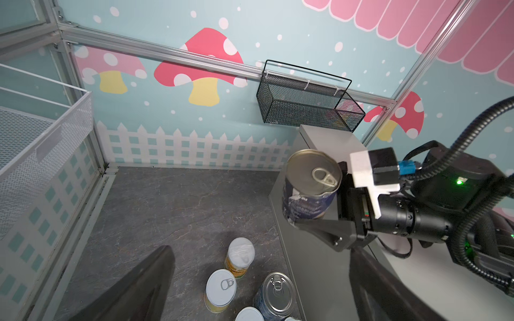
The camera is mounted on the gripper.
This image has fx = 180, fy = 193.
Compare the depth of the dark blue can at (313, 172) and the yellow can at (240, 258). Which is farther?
The yellow can is further away.
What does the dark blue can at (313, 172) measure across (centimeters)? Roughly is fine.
7 cm, roughly.
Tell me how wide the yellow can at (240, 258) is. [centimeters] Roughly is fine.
Just about 7 cm.
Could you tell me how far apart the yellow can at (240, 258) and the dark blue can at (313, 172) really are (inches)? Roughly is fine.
Around 14 in, point to point.
